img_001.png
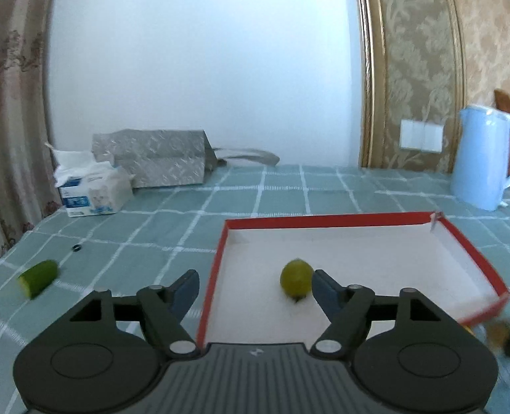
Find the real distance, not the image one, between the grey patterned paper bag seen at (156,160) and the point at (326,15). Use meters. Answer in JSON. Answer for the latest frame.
{"answer_m": 0.669}
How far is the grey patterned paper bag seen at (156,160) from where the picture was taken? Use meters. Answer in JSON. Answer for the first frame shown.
{"answer_m": 0.512}
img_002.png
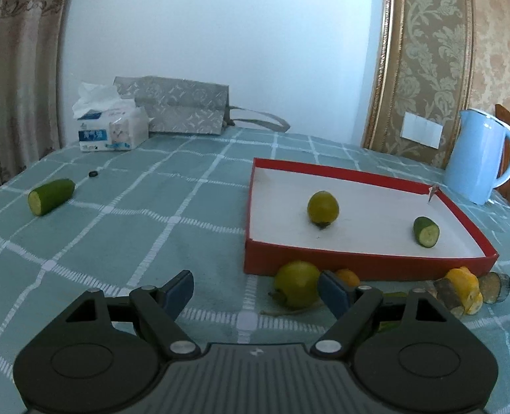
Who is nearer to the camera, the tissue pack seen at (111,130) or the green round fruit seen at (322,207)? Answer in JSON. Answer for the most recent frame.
{"answer": "green round fruit"}
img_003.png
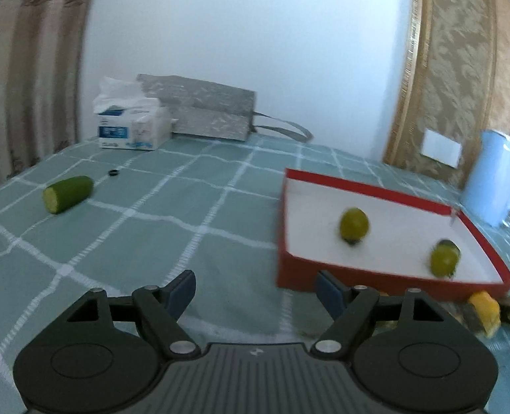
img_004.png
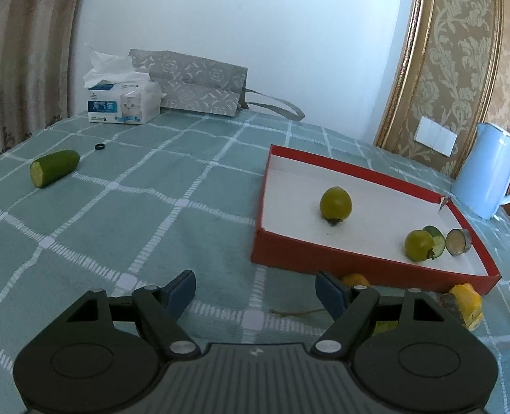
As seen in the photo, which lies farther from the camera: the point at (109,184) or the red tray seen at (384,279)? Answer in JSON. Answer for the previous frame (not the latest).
{"answer": "point at (109,184)"}
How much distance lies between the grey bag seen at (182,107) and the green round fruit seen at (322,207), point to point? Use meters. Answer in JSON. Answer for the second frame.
{"answer_m": 0.417}
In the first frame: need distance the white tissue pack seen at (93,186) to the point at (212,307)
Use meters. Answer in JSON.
{"answer_m": 0.339}
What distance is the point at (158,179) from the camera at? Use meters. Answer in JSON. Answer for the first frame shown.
{"answer_m": 0.509}
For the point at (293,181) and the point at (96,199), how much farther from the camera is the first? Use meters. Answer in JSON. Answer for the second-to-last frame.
{"answer_m": 0.078}
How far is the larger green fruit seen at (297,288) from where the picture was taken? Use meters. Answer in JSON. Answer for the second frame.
{"answer_m": 0.156}
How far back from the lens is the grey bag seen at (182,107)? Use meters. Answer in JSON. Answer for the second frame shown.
{"answer_m": 0.514}
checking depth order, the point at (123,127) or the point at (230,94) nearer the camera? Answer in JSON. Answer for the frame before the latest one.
{"answer": "point at (123,127)"}
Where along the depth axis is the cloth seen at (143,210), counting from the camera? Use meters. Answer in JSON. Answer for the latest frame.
{"answer_m": 0.217}
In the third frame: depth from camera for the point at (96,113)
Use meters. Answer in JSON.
{"answer_m": 0.387}
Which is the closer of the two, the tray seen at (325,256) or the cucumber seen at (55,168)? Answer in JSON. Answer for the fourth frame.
{"answer": "tray"}
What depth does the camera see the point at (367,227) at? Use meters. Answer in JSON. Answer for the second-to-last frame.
{"answer_m": 0.242}
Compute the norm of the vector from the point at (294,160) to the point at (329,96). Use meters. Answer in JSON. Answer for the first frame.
{"answer_m": 0.244}
